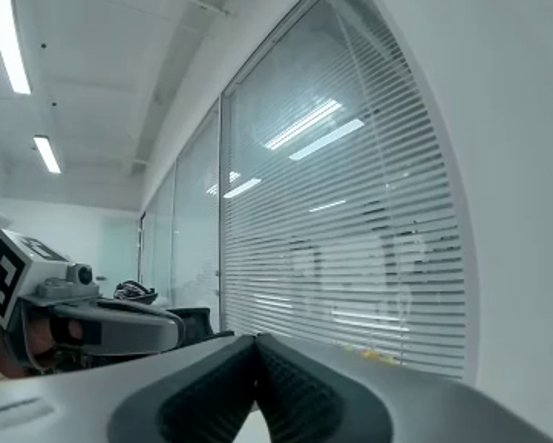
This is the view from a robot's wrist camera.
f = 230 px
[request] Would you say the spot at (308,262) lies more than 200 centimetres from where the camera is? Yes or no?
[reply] no
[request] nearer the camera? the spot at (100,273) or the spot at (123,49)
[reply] the spot at (123,49)
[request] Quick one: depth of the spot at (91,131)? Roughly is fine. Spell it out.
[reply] three hundred six centimetres
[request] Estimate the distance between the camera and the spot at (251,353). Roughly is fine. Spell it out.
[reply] ten centimetres
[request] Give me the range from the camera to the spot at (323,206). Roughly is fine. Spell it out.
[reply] seventy-three centimetres
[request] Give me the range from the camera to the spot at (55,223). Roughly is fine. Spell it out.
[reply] three hundred seventy-one centimetres
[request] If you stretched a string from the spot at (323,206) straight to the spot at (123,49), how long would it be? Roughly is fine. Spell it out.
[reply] two hundred eighty-eight centimetres
